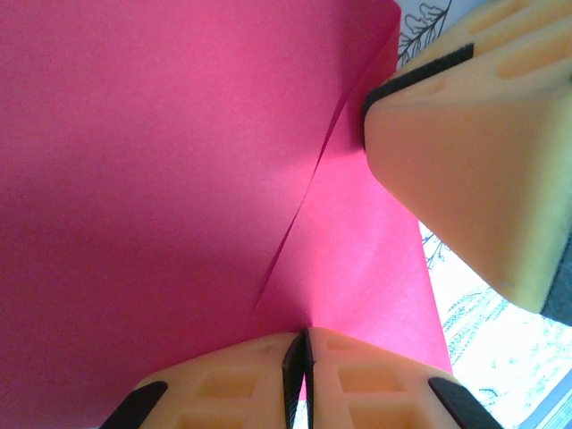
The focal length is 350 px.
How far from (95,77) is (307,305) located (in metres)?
0.065

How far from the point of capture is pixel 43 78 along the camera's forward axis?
0.047 m

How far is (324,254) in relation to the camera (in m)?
0.084

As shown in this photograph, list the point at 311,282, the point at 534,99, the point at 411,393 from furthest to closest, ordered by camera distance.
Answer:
the point at 311,282 → the point at 411,393 → the point at 534,99

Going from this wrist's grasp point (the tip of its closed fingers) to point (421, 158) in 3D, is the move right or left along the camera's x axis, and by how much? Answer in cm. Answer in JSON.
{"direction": "right", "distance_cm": 2.0}

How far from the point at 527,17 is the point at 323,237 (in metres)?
0.055

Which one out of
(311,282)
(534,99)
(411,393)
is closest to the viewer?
(534,99)

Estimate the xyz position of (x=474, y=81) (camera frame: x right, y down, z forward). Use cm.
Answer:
(2.7, -1.9, 4.9)

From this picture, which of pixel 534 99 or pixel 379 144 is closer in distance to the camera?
pixel 534 99

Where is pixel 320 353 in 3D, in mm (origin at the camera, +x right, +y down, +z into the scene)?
(7, 29, 73)

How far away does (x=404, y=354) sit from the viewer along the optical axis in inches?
4.65

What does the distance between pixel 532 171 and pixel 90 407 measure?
85 millimetres

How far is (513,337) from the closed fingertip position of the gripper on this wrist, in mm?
129

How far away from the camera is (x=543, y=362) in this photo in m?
0.201

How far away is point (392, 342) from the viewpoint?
0.112 m

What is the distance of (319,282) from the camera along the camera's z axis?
0.086m

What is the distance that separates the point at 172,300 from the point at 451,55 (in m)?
0.070

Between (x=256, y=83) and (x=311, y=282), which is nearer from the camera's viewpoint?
(x=256, y=83)

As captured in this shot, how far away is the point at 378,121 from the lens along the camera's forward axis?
0.065 metres

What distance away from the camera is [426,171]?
5.7cm

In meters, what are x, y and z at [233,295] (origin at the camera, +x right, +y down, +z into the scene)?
(-0.012, 0.017, 0.075)

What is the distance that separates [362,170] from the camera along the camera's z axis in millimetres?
80

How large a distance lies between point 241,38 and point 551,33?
0.149 ft

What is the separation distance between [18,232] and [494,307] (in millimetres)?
159

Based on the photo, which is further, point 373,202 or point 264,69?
point 373,202

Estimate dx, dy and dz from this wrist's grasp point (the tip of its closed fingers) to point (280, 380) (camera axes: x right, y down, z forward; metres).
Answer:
(-0.003, -0.004, -0.030)

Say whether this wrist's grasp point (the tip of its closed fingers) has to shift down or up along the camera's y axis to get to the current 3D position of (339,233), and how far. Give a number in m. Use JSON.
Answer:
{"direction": "up", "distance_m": 0.030}
